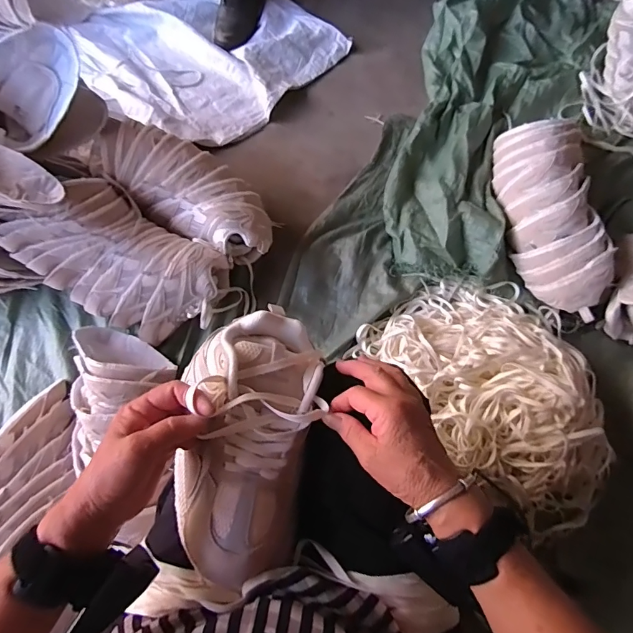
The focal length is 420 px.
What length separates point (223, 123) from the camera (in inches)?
43.00

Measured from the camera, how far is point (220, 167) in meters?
0.864

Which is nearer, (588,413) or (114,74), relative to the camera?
(588,413)

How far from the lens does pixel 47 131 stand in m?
0.789

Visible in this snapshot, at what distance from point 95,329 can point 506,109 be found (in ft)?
3.550

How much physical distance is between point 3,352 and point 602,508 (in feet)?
4.079

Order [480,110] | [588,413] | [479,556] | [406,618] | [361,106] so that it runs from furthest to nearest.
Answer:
[361,106]
[480,110]
[588,413]
[406,618]
[479,556]

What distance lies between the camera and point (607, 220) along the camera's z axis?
3.078ft

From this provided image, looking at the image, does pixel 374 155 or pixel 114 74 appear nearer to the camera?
pixel 374 155

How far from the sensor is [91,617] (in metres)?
0.317

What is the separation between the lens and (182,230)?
86.8 centimetres

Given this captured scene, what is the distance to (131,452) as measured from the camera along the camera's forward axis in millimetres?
319

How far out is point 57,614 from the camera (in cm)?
31.7

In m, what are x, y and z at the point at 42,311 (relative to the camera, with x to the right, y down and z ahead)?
(-0.593, -0.010, 0.915)

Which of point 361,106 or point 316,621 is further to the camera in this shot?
point 361,106

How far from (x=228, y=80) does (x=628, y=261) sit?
1059 millimetres

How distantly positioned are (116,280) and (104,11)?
91.7 centimetres

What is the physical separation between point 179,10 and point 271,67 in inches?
13.58

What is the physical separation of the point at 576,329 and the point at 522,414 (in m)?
0.288

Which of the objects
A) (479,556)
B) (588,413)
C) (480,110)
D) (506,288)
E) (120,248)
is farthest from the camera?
(480,110)

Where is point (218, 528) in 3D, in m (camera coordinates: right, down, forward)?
(-0.084, 0.181, 0.362)

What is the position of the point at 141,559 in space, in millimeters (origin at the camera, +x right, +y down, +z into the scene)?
(-141, 196, 341)

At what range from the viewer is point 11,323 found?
906 mm
